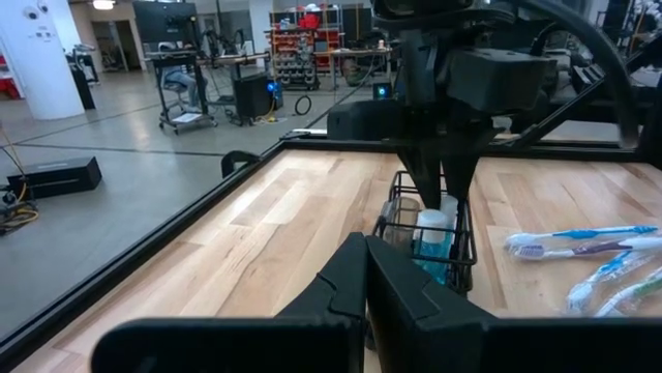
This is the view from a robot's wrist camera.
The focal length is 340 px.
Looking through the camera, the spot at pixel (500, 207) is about 0.52 m away.
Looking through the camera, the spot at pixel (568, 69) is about 1.07 m away.
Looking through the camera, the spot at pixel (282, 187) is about 0.64 m away.
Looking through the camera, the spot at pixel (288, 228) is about 0.50 m away.
